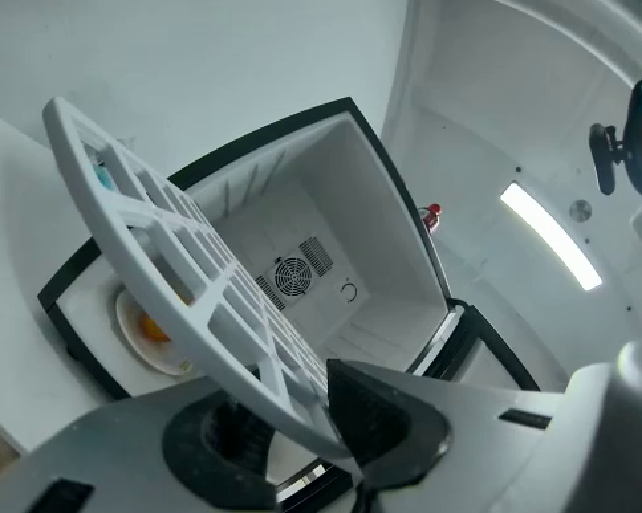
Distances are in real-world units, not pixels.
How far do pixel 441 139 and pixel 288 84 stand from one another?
1803 mm

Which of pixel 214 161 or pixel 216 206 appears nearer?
pixel 214 161

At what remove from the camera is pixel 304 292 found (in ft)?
1.393

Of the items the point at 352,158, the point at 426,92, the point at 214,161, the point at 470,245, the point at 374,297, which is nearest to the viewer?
the point at 214,161

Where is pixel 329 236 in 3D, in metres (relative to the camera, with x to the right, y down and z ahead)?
(0.020, -0.046, 0.459)

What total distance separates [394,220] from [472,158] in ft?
6.998

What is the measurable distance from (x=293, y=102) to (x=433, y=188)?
2052 mm

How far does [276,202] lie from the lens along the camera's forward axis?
40.4cm

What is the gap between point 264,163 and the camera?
220 mm

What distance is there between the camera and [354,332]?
42.3cm

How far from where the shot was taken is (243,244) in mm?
376

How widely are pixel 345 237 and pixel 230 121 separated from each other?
2.156ft

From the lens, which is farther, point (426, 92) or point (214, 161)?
point (426, 92)

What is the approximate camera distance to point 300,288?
1.378 feet

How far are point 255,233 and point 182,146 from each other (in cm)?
52.8

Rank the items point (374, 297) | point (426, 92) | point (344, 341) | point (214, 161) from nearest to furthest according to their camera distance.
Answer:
point (214, 161) < point (344, 341) < point (374, 297) < point (426, 92)

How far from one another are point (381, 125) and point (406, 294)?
1.709 meters

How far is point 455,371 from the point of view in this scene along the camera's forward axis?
0.252 m

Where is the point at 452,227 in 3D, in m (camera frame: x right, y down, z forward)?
(1.662, -0.364, 2.316)

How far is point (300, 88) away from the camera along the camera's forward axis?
0.760 m

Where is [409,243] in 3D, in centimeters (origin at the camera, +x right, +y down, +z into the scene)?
(14.1, -2.1, 31.2)

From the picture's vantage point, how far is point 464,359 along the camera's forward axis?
0.263 metres
